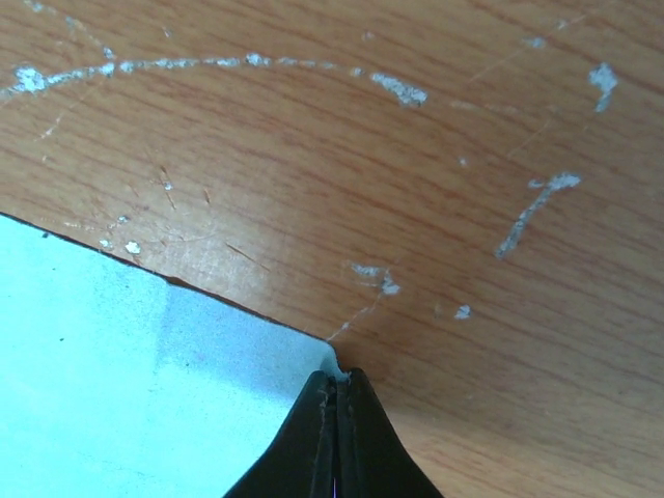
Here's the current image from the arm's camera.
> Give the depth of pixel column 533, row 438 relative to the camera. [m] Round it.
~0.09 metres
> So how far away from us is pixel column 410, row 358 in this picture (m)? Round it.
~0.09 metres
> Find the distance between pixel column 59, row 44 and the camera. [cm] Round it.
~8 centimetres
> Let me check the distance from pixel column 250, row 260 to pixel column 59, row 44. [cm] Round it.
~6 centimetres
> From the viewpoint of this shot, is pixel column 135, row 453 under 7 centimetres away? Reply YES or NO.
NO
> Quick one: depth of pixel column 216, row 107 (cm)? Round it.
~8 centimetres
